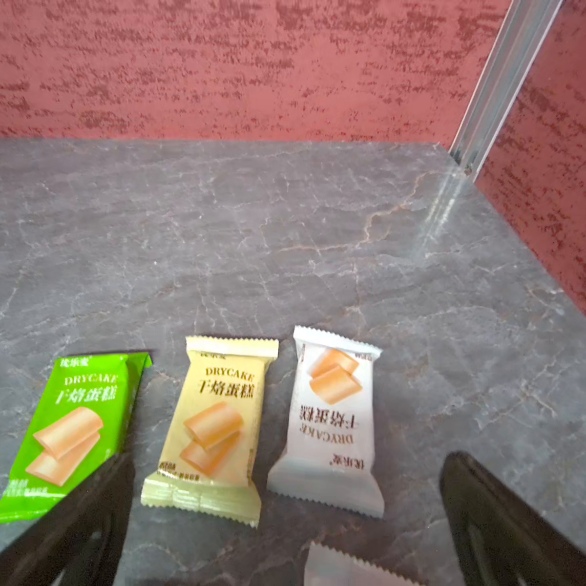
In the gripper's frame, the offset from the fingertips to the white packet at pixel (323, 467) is 18 mm right, 52 mm down and 41 mm forward.
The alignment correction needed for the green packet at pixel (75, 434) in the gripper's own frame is 100 mm left and 40 mm down.
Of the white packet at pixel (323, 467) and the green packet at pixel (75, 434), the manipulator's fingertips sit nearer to the white packet.
